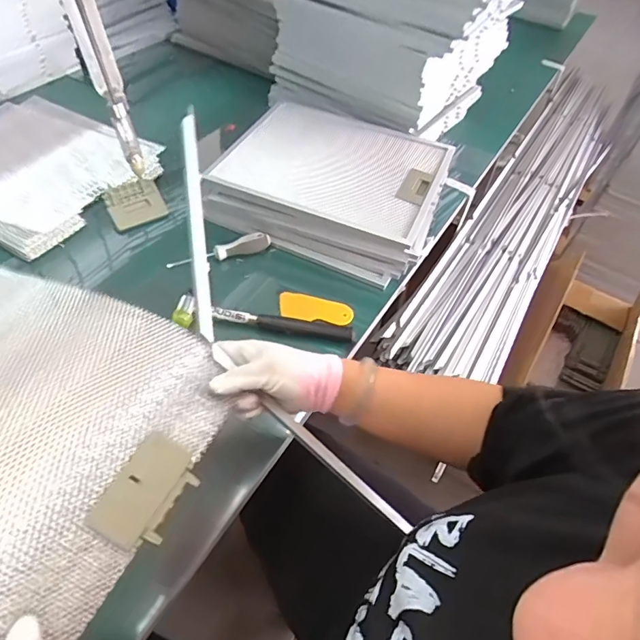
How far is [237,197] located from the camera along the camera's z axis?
715 mm

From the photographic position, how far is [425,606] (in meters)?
0.293

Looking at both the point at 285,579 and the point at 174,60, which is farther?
the point at 174,60

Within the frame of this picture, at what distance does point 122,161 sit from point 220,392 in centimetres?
55.5

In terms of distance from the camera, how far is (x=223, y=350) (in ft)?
1.520

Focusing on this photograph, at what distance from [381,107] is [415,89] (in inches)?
3.70

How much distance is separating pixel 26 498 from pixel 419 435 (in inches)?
13.81

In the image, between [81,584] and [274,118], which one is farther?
[274,118]

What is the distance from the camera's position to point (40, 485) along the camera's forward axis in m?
0.351

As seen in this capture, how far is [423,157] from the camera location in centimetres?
85.7

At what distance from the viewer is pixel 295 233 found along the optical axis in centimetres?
72.3

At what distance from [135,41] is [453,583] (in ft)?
4.163

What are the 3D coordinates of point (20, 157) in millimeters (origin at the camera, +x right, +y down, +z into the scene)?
(-528, -286, 829)

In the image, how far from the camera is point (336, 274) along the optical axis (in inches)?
29.06

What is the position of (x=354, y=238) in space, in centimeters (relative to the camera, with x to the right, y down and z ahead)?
(5.0, -11.9, 68.6)

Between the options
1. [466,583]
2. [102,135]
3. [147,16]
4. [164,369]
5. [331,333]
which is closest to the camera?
[466,583]

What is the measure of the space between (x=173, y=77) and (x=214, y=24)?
20.1 cm

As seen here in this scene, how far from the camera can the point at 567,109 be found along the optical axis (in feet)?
3.860

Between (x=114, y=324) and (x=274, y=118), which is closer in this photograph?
(x=114, y=324)

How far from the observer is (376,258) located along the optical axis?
70.0 centimetres

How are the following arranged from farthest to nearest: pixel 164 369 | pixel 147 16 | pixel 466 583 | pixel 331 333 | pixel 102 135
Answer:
1. pixel 147 16
2. pixel 102 135
3. pixel 331 333
4. pixel 164 369
5. pixel 466 583

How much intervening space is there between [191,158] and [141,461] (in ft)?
1.065

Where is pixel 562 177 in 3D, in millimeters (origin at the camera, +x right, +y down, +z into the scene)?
(554, -326, 1075)
